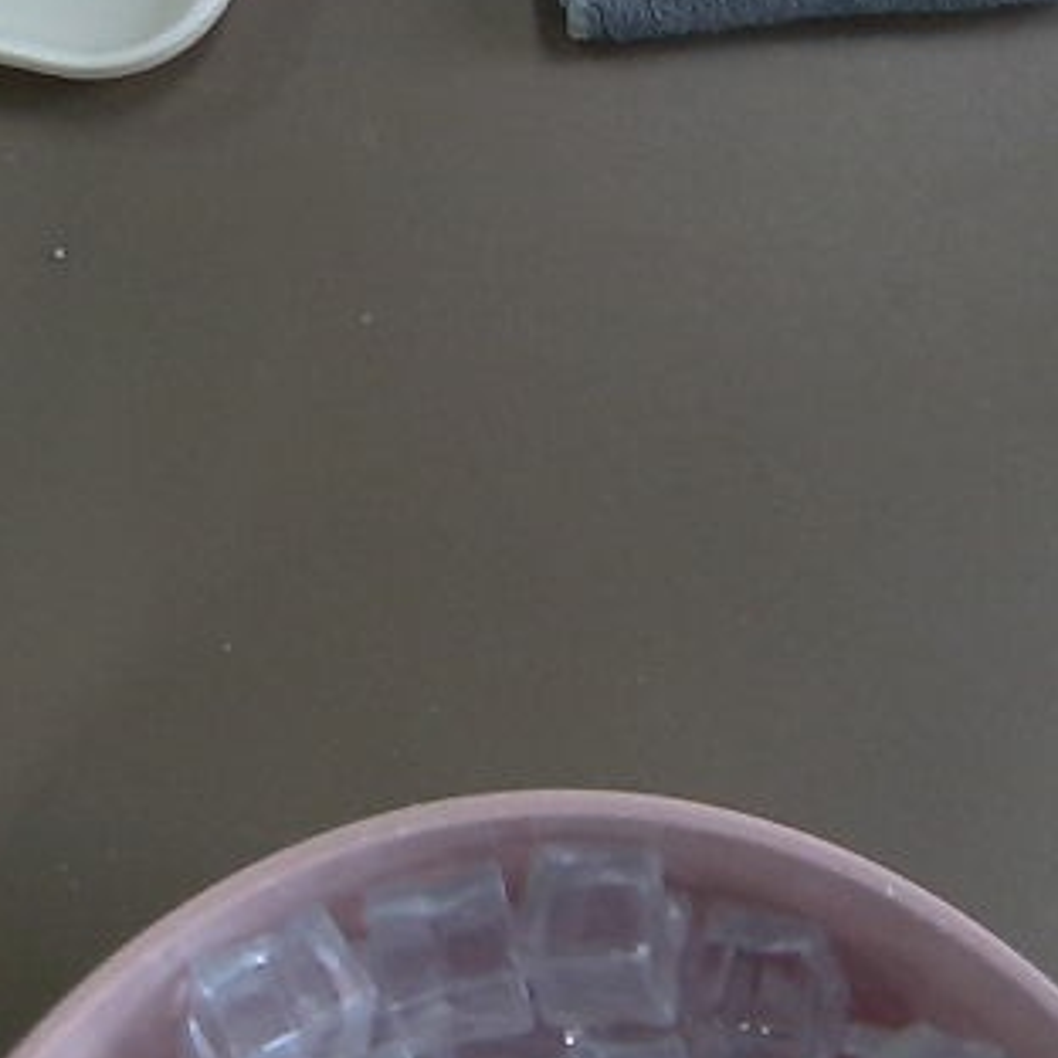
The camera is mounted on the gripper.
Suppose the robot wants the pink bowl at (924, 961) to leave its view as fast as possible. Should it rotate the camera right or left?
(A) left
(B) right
(A) left
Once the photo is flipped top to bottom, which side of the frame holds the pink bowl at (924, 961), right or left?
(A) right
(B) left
(A) right
